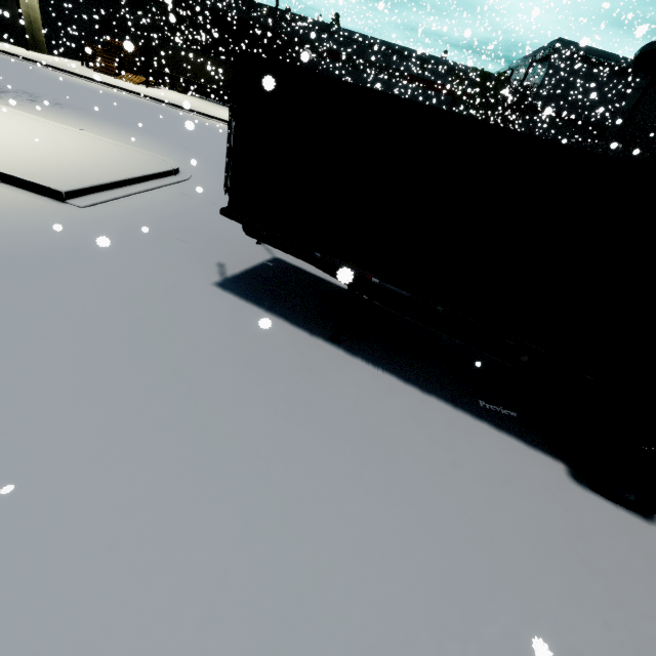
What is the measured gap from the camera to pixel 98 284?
5.44 meters

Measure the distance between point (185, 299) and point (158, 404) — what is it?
2325 mm

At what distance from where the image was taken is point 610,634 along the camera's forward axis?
310cm

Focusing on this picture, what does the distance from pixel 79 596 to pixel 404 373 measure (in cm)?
459

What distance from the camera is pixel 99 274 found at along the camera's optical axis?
5695 millimetres

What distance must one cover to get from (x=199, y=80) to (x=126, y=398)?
42919 millimetres

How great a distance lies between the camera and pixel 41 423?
3.37 m

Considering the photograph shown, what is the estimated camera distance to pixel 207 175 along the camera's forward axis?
40.4 feet

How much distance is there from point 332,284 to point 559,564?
19.4 feet

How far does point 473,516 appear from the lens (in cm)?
373

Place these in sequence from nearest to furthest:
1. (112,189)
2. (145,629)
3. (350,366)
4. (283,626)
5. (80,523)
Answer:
(145,629), (283,626), (80,523), (350,366), (112,189)

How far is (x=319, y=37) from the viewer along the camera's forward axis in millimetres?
43219

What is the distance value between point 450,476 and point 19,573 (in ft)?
13.7

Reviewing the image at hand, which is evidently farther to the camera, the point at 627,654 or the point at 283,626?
the point at 627,654

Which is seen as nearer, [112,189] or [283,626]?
[283,626]

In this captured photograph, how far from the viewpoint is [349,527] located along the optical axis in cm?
329

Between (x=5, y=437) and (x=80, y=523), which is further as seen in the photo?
(x=5, y=437)

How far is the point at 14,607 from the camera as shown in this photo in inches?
90.4

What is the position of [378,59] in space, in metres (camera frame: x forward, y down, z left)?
(43.28, -35.37, -6.70)

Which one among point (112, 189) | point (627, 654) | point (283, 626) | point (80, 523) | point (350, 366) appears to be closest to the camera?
point (283, 626)

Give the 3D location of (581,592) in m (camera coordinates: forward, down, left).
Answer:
(3.36, 2.71, -2.60)

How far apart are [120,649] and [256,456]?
1732 millimetres

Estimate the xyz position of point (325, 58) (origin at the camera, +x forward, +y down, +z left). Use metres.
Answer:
(44.28, -36.32, 0.35)
